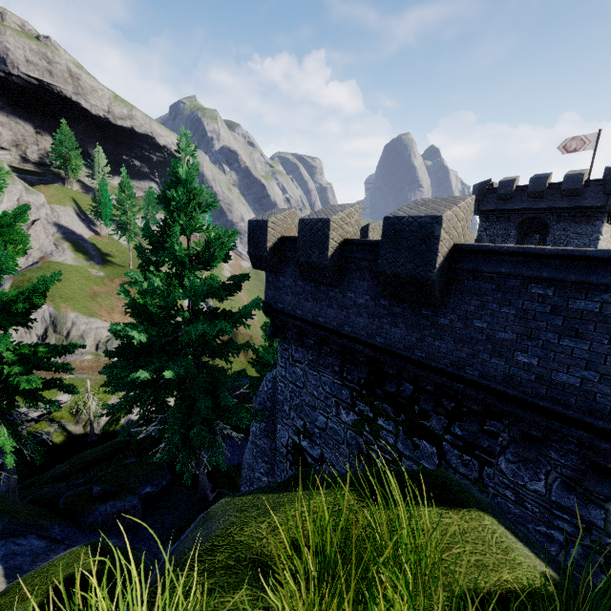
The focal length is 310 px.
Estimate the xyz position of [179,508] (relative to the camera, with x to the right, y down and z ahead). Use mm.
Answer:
(-4778, 7663, 11539)

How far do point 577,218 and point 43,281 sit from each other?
1444 inches

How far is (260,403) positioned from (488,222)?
30829 mm

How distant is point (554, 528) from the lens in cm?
563

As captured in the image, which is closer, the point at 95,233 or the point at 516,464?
the point at 516,464

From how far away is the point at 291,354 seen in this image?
11.5 meters

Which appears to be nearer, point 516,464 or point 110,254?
point 516,464

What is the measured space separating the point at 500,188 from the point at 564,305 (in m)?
31.5

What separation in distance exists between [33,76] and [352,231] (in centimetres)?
7901

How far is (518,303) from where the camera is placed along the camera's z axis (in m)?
5.29

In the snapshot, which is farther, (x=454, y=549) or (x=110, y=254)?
(x=110, y=254)

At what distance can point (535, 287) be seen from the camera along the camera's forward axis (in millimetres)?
5094

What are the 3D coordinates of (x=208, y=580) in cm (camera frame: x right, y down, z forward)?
(-79, 223, 248)

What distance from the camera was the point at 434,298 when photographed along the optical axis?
6.10 metres

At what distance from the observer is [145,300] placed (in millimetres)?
14141

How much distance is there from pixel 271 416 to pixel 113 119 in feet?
269

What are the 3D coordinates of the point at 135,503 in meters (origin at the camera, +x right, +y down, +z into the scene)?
(-5.93, 6.89, 10.62)

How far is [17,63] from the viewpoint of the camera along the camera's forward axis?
176 ft

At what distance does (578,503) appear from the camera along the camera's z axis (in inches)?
210

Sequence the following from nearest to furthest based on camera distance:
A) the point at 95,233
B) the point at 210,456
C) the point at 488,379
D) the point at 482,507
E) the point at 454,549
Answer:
1. the point at 454,549
2. the point at 482,507
3. the point at 488,379
4. the point at 210,456
5. the point at 95,233

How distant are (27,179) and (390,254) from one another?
80.4m

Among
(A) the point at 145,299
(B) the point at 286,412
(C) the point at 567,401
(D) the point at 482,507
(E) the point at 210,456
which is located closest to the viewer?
(D) the point at 482,507

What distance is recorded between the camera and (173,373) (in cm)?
840
